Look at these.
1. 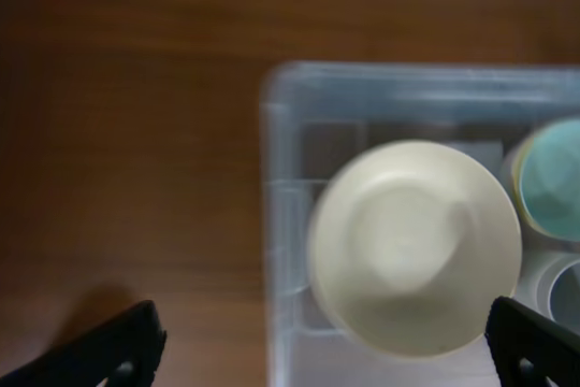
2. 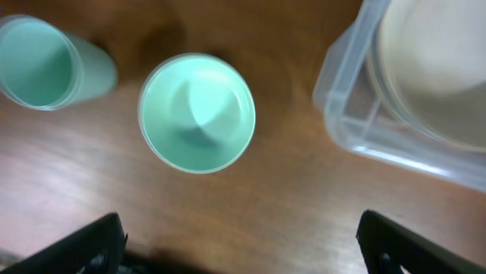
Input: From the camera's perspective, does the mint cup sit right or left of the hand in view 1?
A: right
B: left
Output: A
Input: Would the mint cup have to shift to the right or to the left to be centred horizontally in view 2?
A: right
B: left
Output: A
